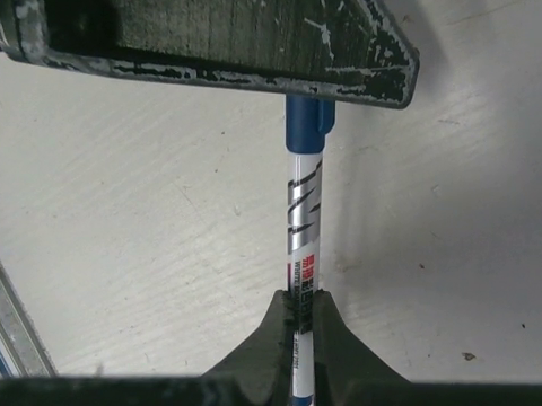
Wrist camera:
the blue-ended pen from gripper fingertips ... 0.063m.
